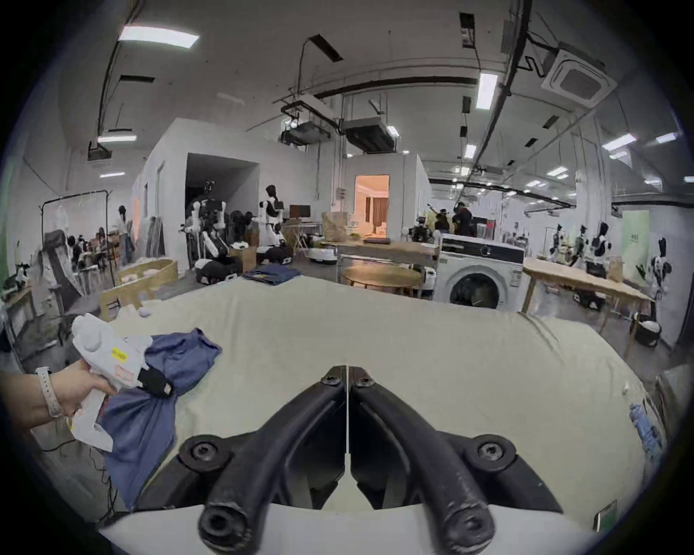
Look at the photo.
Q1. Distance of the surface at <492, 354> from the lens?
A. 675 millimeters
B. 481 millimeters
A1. B

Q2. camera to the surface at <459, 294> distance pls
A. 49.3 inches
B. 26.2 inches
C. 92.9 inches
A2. A

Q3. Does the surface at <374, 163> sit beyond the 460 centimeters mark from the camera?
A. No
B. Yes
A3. B

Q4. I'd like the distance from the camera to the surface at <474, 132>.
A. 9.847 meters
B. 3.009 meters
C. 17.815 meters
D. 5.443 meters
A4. D

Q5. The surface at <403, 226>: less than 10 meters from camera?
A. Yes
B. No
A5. A

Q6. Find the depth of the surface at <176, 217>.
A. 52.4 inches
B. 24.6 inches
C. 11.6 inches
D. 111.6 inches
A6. D

